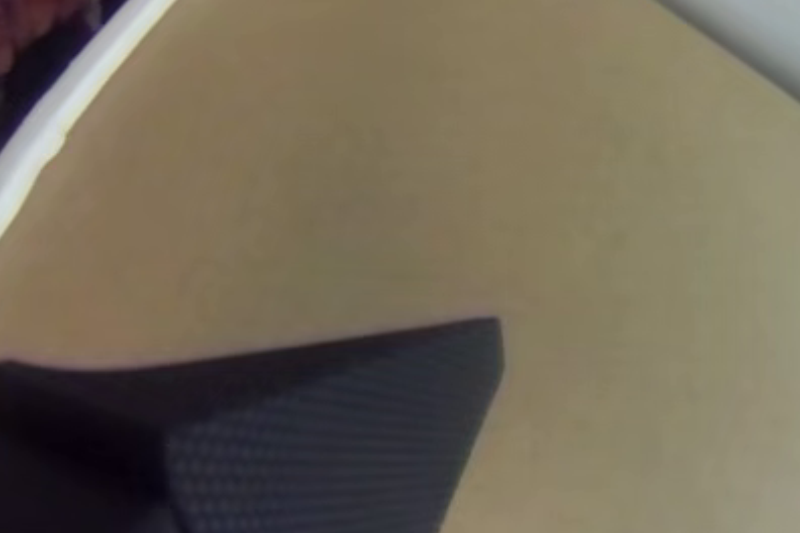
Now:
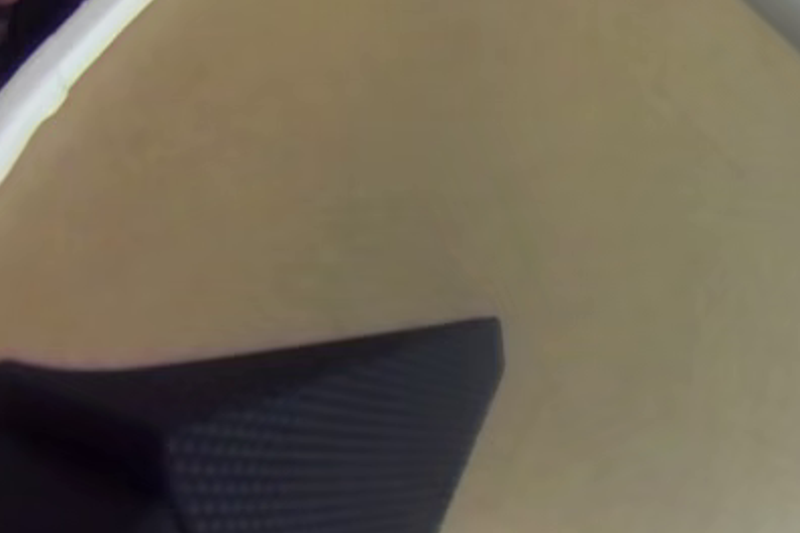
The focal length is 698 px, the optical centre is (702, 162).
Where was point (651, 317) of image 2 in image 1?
[584, 287]
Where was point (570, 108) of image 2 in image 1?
[498, 110]
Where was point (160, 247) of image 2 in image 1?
[153, 257]
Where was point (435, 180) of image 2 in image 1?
[381, 182]
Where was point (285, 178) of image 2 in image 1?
[254, 191]
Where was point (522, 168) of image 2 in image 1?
[457, 166]
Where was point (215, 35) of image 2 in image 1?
[185, 78]
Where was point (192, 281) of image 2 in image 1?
[182, 282]
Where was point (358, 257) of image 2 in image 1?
[319, 252]
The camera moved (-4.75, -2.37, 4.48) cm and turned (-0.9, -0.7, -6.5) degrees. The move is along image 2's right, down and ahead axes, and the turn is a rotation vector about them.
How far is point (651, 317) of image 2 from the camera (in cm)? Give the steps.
Match in image 1: (584, 287)
Lens distortion: small
Without the rotation = (584, 287) rotated by (0.9, 0.7, 6.5) degrees = (580, 262)
Parallax in x = 580 - 651 = -71 px
Pixels from centre = 580 - 702 = -122 px
Depth = (focal length · move right - pixels from centre · move ahead) / parallax = (698 · (-4.75) - (-122) · 4.48) / (-71) = (-3315.5 - (-546.56)) / (-71) = -2768.94 / (-71) = 39.0 cm
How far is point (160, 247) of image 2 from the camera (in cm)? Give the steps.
Match in image 1: (153, 257)
Lens distortion: too large to triangulate
Estimated depth ≈ 22.9 cm
